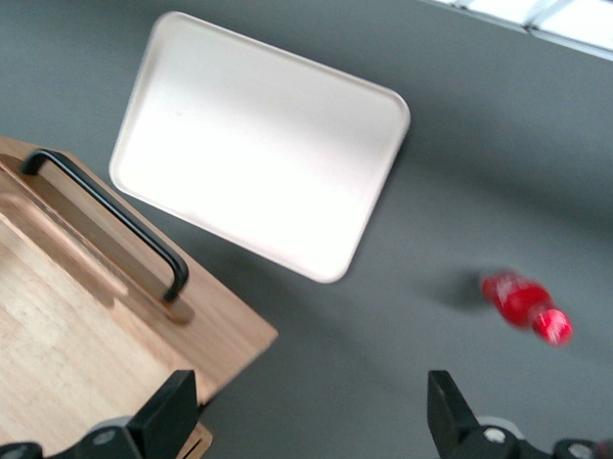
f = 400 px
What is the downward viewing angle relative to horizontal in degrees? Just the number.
77
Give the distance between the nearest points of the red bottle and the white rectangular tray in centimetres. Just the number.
16.6
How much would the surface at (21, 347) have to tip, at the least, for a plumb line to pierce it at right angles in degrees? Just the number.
1
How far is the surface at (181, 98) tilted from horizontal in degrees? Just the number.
0
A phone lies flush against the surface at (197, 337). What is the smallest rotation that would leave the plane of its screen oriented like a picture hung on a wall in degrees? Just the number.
2
